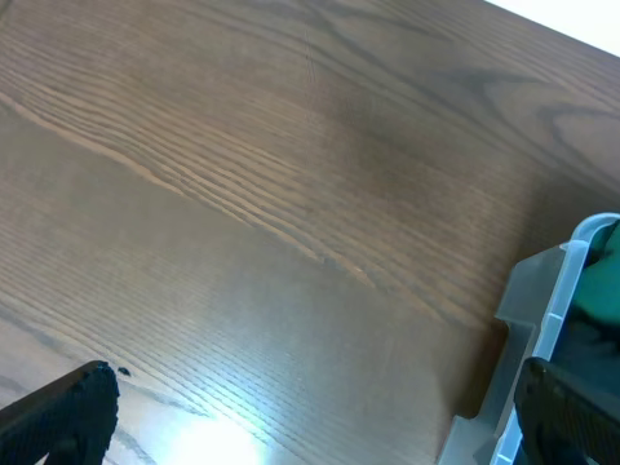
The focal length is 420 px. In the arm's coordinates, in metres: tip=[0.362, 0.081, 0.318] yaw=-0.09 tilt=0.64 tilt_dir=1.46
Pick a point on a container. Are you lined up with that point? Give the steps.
Container: pixel (535, 310)
Where the gripper would land, going straight down: (300, 328)
Gap right in the image ≈ 0.181 m
Gap up in the image ≈ 0.018 m
Image right, in the arm's axes = (cos(yaw), sin(yaw)) = (cos(-0.09), sin(-0.09)) = (0.996, -0.090)
Image up, in the arm's axes = (-sin(yaw), cos(yaw)) = (0.090, 0.996)
Move = gap right × image right + gap up × image up = 0.181 × (0.996, -0.090) + 0.018 × (0.090, 0.996) = (0.182, 0.002) m
New position = tip + move = (0.362, 0.081) + (0.182, 0.002) = (0.544, 0.083) m
Length of the move = √(0.182² + 0.002²) = 0.182 m
Lined up (within 0.02 m)? 0.182 ≥ 0.02, so no
